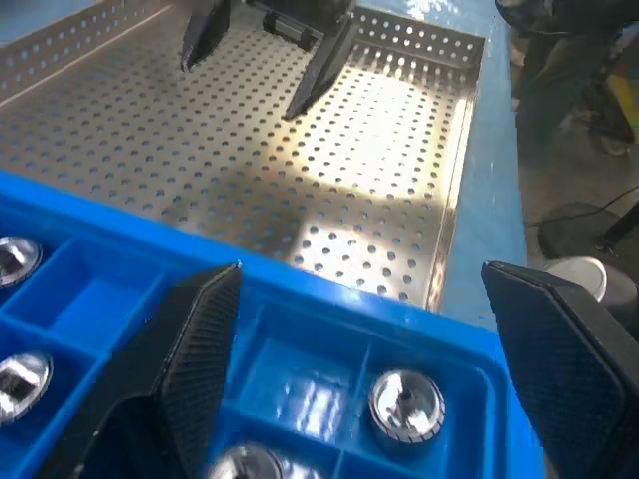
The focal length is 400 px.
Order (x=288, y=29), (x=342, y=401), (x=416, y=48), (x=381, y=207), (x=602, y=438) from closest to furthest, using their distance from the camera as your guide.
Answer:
1. (x=602, y=438)
2. (x=342, y=401)
3. (x=288, y=29)
4. (x=381, y=207)
5. (x=416, y=48)

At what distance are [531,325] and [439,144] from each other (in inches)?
11.78

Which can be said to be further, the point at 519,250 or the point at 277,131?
the point at 277,131

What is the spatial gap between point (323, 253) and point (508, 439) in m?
0.15

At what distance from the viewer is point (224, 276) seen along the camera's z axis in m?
0.09

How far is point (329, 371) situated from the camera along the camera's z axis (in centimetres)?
20.9

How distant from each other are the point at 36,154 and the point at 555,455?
1.212ft

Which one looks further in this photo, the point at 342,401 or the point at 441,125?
the point at 441,125

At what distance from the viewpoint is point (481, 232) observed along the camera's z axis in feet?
0.96

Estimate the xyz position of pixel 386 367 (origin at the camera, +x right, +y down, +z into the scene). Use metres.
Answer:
(0.035, 0.065, 0.201)

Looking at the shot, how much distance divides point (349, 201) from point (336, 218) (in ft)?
0.07

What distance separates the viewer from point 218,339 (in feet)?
0.27

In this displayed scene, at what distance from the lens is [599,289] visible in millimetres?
380

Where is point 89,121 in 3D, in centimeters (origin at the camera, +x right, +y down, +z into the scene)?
(-19.7, -10.4, 33.4)

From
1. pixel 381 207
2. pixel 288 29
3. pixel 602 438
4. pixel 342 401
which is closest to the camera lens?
pixel 602 438

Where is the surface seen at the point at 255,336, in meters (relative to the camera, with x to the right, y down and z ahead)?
(-0.033, 0.049, 0.204)

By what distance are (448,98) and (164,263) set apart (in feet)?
1.11

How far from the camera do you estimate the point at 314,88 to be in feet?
0.73

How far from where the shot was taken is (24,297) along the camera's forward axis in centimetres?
19.1

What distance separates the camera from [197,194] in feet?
0.96

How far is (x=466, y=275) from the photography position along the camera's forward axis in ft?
0.88

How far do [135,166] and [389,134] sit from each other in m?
0.22
